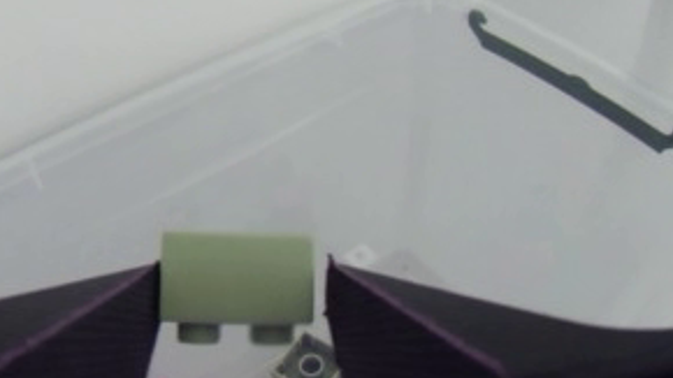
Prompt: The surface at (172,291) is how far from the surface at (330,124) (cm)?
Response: A straight line from the surface at (330,124) to the surface at (172,291) would be 16.5 cm long.

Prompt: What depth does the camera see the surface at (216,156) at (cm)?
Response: The estimated depth of the surface at (216,156) from the camera is 21.8 cm.

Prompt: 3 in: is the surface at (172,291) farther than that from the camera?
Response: yes

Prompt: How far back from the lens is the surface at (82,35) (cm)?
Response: The distance between the lens and the surface at (82,35) is 41.2 cm.

